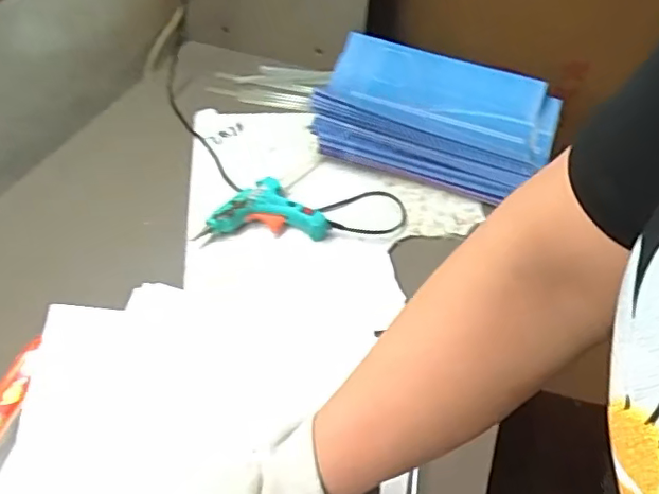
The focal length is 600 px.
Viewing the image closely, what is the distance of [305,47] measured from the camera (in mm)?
1336

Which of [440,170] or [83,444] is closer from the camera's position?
[83,444]

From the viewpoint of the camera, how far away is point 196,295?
24.17 inches

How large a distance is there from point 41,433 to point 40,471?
0.031 m

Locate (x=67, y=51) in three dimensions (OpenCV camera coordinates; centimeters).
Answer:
(-41.6, -31.0, 94.9)

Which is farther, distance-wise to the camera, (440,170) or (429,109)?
(429,109)

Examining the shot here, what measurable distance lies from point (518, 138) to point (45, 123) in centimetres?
68.3

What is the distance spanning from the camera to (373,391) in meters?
0.343

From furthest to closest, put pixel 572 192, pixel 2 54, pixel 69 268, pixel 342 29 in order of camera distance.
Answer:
1. pixel 342 29
2. pixel 69 268
3. pixel 2 54
4. pixel 572 192

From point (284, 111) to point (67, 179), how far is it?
317 mm

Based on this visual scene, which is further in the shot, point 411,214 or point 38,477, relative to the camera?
point 411,214

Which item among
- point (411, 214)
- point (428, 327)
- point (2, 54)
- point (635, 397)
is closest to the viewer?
point (635, 397)

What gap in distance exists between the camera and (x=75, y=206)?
0.851 m

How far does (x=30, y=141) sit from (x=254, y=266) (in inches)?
17.00

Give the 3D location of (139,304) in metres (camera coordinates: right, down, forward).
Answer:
(-0.184, 0.056, 0.579)

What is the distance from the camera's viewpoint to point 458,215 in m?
0.724

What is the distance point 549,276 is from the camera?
0.298 meters

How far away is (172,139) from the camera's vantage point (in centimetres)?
87.7

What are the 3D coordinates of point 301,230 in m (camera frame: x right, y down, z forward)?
(-0.032, -0.019, 0.689)

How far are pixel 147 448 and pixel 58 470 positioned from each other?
0.071 m

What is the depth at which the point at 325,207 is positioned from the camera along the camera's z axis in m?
0.722

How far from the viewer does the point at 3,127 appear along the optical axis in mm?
822

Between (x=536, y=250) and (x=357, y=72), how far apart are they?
2.050 ft
